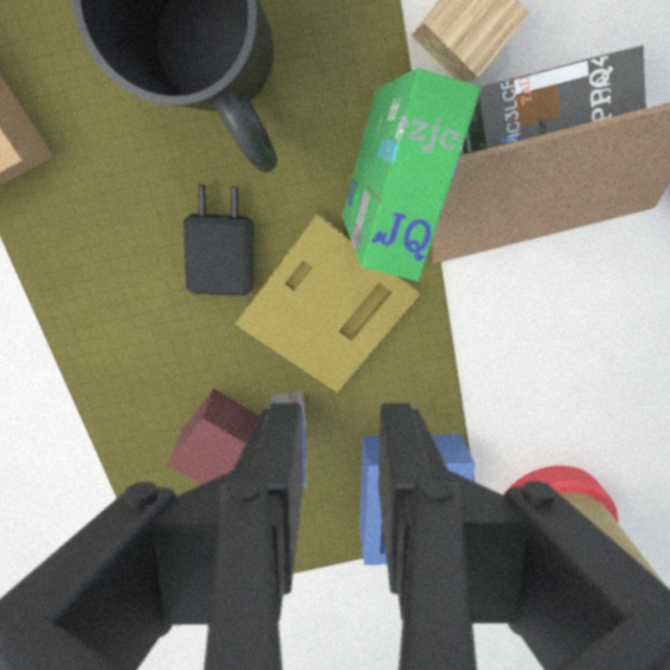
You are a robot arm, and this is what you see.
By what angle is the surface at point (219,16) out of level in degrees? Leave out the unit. 0
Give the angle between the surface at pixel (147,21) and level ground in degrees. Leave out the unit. 90
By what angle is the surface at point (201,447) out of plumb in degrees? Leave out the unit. 90
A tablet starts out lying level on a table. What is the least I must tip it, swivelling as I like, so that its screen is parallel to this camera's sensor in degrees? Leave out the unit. 21
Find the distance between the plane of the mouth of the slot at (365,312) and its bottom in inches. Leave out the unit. 0.4
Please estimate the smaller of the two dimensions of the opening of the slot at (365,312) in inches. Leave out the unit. 0.5
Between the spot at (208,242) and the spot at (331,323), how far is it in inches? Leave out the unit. 3.6
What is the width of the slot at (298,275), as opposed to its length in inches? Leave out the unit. 0.3
